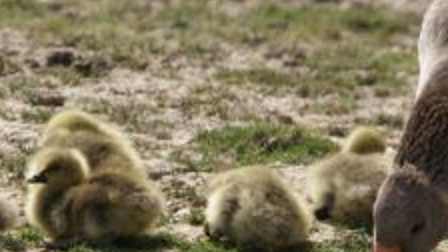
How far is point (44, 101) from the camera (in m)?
13.453
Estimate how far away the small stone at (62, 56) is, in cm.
1443.8
